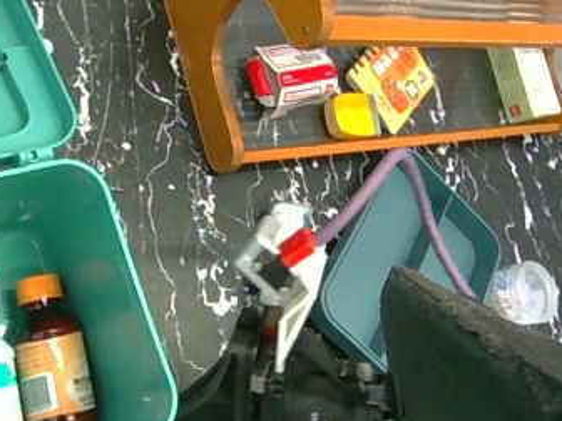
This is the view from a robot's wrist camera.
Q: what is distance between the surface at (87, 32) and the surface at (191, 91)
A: Around 9.9cm, point to point.
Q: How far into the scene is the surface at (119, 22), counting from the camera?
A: The depth is 53.8cm.
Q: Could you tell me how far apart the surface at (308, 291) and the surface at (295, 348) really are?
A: It comes to 4.9cm.
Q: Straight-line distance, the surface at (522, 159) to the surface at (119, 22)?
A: 50.7cm
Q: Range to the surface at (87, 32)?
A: 51.7cm.
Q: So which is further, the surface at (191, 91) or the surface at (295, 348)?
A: The surface at (191, 91), it's more distant.
